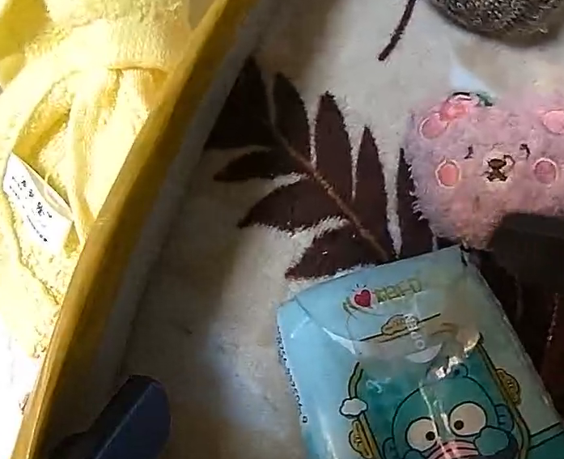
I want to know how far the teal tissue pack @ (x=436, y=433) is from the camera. roughly 97 millimeters
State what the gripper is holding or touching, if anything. Nothing that can be clearly seen
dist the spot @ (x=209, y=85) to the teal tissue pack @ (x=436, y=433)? roughly 103 millimeters
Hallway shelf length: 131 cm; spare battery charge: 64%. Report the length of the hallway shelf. The hallway shelf is 131 cm long.
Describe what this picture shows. A teal pack with a cartoon character and a fluffy pink toy with a bear-like face lie on a pale cloth with a dark leaf pattern, beside a yellow-edged container holding a yellow cloth.
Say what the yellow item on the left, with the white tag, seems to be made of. It seems to be made of soft terry cloth, like a towel.
